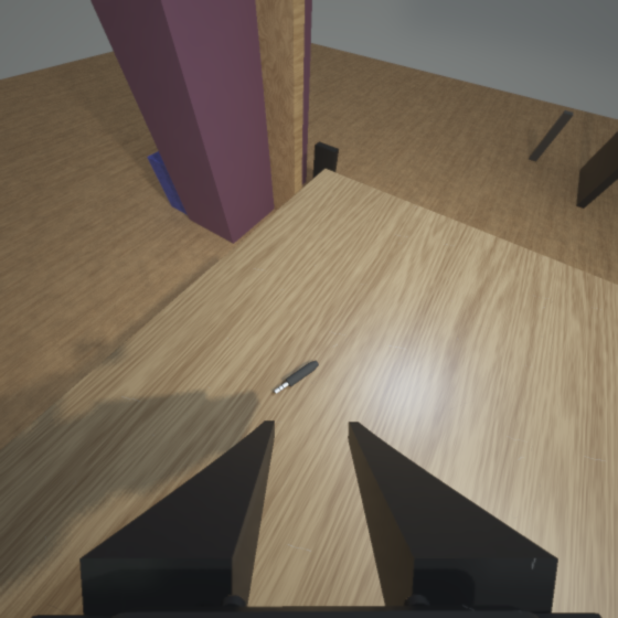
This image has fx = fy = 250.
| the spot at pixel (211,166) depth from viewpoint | 1094 mm. |
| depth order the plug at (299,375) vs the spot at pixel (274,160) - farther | The spot at pixel (274,160). |
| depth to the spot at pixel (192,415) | 211 mm. |
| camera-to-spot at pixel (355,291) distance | 285 mm. |
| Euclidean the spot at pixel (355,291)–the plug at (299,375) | 120 mm. |
